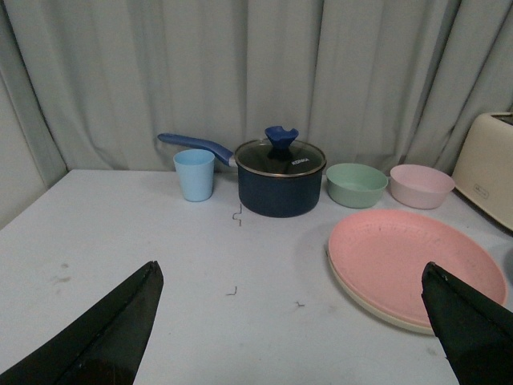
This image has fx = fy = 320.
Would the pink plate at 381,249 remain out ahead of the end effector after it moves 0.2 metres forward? Yes
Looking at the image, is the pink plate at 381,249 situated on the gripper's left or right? Right
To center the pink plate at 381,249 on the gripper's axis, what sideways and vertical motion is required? 0.184 metres to the right and 0.245 metres down
